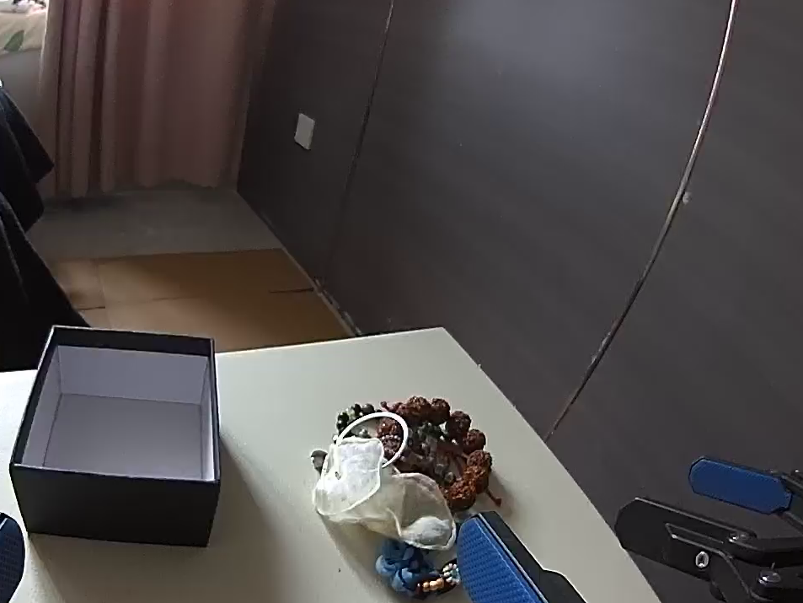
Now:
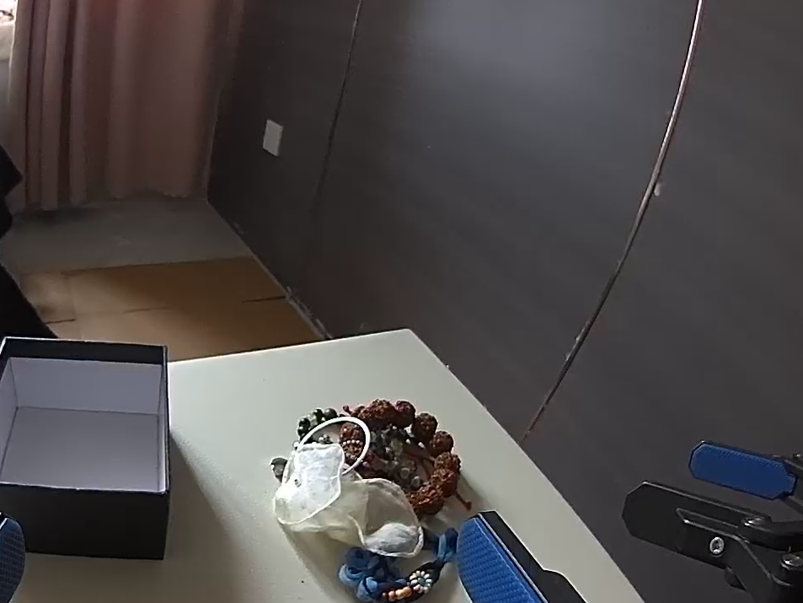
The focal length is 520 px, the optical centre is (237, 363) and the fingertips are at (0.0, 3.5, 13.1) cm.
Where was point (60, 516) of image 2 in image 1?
[108, 503]
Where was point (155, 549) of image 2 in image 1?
[200, 536]
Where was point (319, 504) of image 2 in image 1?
[359, 496]
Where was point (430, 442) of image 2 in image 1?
[463, 439]
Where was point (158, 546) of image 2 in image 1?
[203, 534]
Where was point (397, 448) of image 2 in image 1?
[432, 444]
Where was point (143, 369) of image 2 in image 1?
[190, 360]
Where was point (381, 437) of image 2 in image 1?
[417, 433]
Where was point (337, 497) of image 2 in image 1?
[376, 490]
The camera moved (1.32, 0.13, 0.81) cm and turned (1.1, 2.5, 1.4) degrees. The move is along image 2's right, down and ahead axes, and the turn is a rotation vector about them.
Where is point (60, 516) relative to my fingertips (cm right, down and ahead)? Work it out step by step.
Match in image 1: (108, 503)
Lens distortion: too large to triangulate
Estimated depth ≈ 23.3 cm
Right of the camera ≈ -8.5 cm
Down from the camera ≈ 7.4 cm
Offset = (right, down, depth) - fingertips = (-8.5, 7.4, 23.3) - (0.0, 3.5, 13.1) = (-8.5, 3.9, 10.2) cm
Between the fingers? no
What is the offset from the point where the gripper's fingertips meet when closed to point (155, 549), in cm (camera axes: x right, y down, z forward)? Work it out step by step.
Match in image 1: (200, 536)
Lens distortion: too large to triangulate
Estimated depth ≈ 25.7 cm
Right of the camera ≈ -4.3 cm
Down from the camera ≈ 9.7 cm
Offset = (right, down, depth) - fingertips = (-4.3, 9.7, 25.7) - (0.0, 3.5, 13.1) = (-4.3, 6.2, 12.6) cm
Between the fingers? no
